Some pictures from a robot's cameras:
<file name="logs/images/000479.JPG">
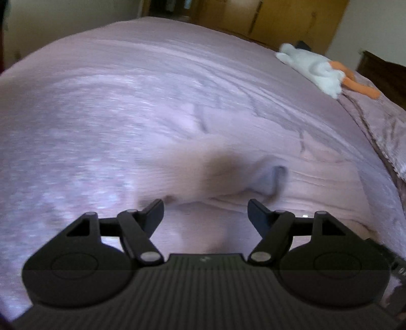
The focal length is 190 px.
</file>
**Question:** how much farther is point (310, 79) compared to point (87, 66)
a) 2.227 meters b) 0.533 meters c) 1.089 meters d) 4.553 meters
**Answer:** b)

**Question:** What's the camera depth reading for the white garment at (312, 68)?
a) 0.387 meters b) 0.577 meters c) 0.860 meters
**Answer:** c)

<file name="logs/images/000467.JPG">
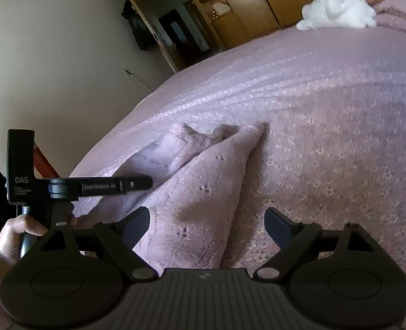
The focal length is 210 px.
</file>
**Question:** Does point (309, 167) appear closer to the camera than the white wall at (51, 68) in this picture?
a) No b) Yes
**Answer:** b)

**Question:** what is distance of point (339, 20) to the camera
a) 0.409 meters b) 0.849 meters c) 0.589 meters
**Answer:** c)

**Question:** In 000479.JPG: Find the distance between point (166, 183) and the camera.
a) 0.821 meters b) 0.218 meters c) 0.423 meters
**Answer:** b)

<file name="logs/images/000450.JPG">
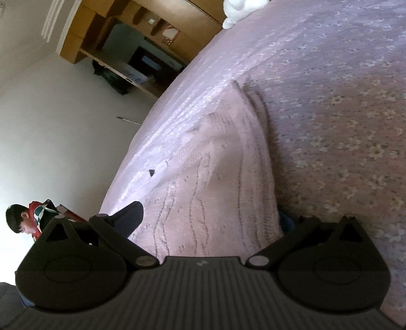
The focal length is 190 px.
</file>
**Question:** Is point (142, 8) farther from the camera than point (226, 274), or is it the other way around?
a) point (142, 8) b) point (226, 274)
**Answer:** a)

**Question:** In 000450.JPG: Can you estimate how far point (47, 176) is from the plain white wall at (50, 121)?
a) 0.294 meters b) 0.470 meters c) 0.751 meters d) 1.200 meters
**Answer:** c)

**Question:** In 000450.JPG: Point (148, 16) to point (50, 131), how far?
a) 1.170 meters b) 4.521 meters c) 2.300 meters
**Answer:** c)

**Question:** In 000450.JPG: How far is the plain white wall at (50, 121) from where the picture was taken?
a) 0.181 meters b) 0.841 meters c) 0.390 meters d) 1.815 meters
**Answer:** d)

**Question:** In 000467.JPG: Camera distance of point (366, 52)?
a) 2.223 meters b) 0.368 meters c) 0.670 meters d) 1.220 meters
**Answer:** b)

